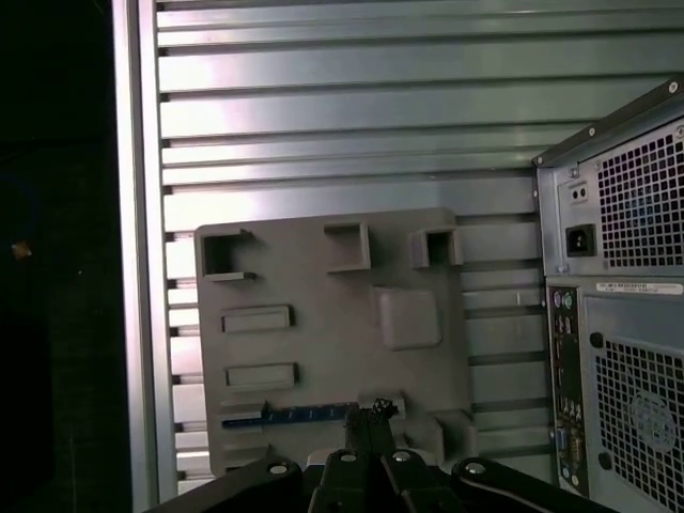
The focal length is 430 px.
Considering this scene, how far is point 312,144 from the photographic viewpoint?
0.360m

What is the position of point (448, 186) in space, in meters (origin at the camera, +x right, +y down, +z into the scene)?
(0.092, -0.065, 0.361)

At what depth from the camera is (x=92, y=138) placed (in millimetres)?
1156

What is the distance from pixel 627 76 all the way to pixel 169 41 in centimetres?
40.1

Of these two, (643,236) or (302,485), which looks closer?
(302,485)

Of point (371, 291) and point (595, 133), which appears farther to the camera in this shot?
point (371, 291)

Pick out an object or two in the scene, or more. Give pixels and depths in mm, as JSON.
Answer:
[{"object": "grey holder tray", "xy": [322, 310], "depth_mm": 348}, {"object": "tabletop", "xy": [322, 107], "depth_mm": 361}]

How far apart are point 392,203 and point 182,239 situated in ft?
0.591

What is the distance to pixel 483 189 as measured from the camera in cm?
36.1

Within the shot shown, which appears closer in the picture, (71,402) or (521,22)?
(521,22)

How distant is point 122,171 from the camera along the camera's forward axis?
1.163 ft

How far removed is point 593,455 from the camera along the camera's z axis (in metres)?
0.294

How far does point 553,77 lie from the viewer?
36.6 cm

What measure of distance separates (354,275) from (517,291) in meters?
0.141

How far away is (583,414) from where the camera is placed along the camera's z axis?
307mm

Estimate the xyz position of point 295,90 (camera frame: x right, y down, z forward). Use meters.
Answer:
(-0.038, -0.147, 0.361)

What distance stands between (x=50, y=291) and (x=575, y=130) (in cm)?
127.7

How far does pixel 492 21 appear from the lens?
1.200ft
